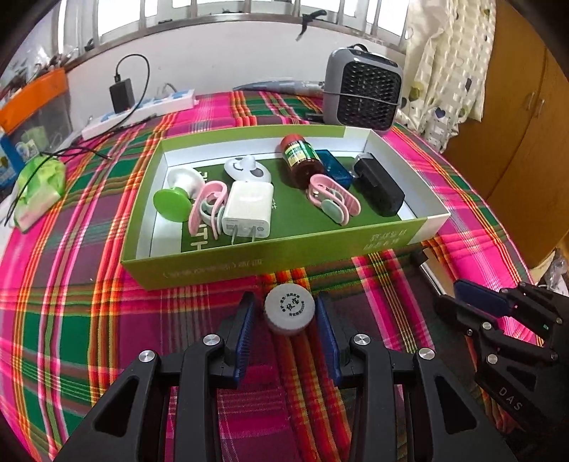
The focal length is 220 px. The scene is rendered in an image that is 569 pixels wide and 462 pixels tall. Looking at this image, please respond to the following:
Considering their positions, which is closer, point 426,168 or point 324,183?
point 324,183

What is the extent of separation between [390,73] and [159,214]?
1.061ft

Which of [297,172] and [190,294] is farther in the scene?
[297,172]

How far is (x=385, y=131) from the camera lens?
0.276 meters

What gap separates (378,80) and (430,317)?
0.286m

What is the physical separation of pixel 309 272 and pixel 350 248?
0.031 metres

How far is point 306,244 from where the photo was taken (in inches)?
4.79

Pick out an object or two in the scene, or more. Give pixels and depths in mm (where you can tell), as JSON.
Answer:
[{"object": "grey fan heater", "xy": [363, 96], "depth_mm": 233}, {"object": "plugged adapter", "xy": [122, 96], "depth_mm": 261}, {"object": "green box", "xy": [249, 265], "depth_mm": 124}, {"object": "black block", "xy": [379, 187], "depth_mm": 172}, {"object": "brown bottle", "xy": [301, 160], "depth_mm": 170}, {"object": "wooden cabinet", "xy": [516, 142]}]

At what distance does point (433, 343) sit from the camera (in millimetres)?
114

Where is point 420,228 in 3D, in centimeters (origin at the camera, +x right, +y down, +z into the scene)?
(10.5, -1.0, 14.5)

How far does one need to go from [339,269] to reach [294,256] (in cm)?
3.8

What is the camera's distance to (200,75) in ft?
1.400

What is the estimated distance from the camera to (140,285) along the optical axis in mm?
114

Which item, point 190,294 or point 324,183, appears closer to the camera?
point 190,294

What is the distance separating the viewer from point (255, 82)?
19.36 inches

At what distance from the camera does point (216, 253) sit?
10.7 centimetres

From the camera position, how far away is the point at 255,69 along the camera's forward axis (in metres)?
0.462

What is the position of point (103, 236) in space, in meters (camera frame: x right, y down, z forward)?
(-0.157, -0.004, 0.143)
